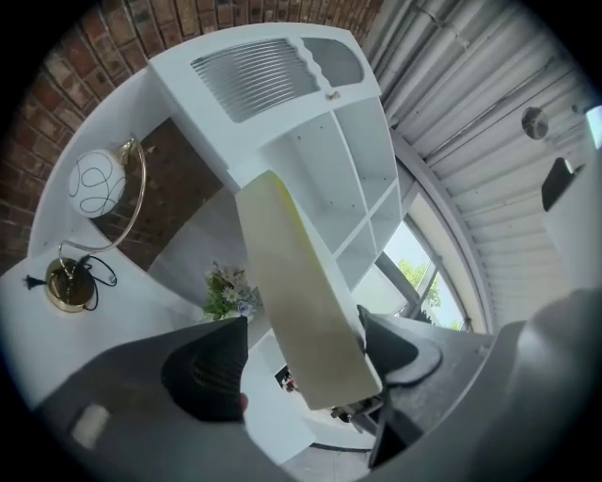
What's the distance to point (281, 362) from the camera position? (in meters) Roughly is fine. about 0.54m
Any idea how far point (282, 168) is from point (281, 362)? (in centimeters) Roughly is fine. about 85cm
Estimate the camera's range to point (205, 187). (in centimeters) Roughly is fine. about 71cm
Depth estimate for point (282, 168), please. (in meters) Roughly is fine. about 0.51m
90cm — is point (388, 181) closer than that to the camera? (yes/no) yes
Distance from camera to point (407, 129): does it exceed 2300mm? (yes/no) no
